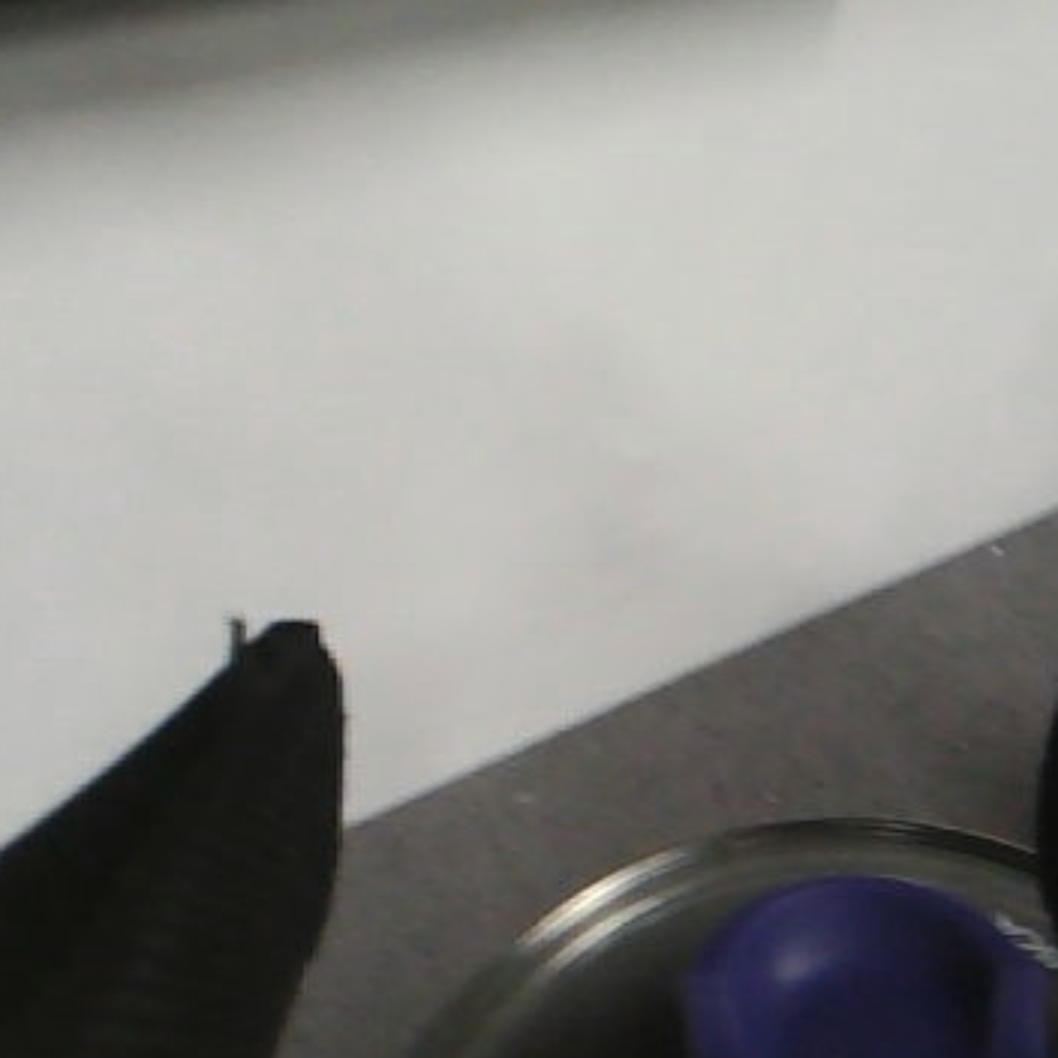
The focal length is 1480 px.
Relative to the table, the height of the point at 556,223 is 197 millimeters.
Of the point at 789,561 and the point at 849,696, the point at 849,696 is lower.
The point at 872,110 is 206 millimeters above the table.
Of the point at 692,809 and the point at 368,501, the point at 368,501 is higher.
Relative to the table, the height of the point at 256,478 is 144 millimeters.
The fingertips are 309 millimeters off the table.
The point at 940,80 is 210 millimeters above the table.
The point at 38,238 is 231 millimeters above the table.
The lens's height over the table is 395 millimeters.
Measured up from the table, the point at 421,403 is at 150 millimeters.
